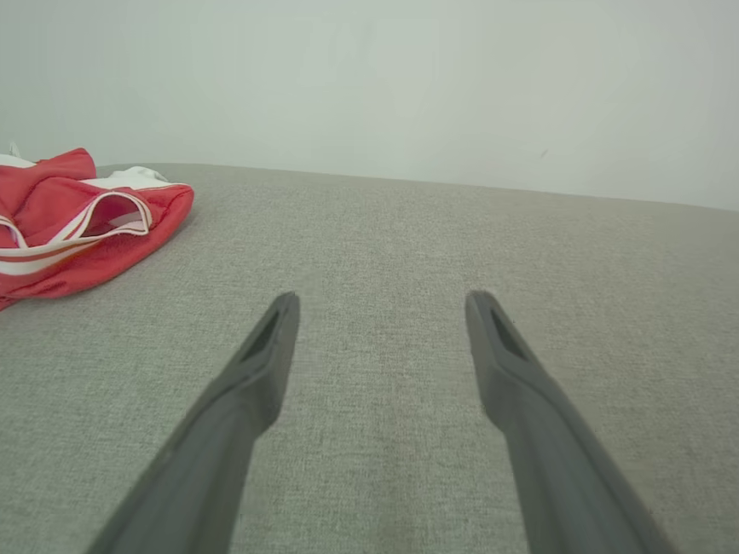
**Of point 679,181 and point 505,513, which is a longer way from the camera?**
Point 679,181

**Of point 6,192 and point 336,426, which is a longer way from the camera?**
Point 6,192

**Give an estimate of the distance between point 505,513 and point 679,181. Use millimetres. No need to be exact.**
685 millimeters

